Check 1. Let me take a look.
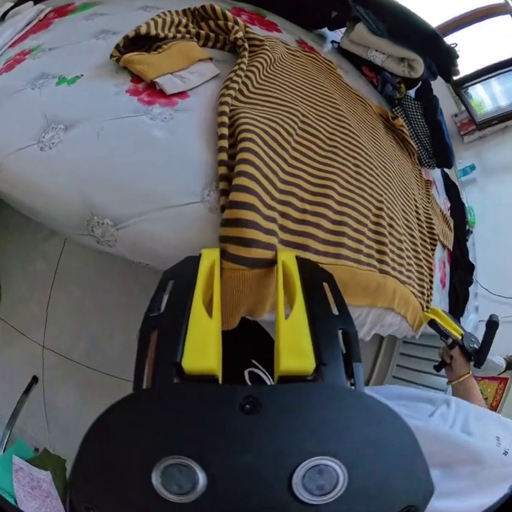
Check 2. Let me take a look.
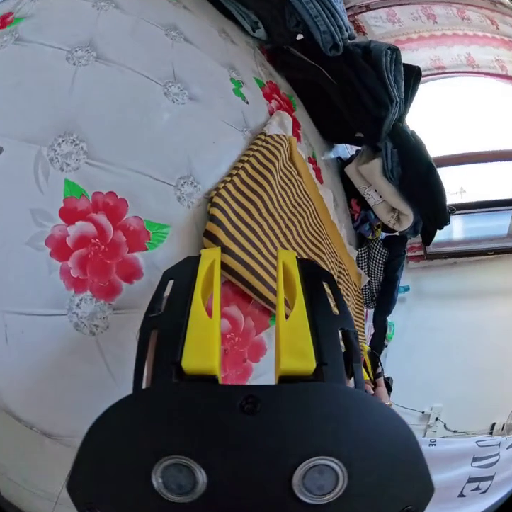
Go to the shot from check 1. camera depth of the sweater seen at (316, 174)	24.6 centimetres.
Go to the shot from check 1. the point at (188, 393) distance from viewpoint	4.9 centimetres.
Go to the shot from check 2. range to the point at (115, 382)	11.3 centimetres.
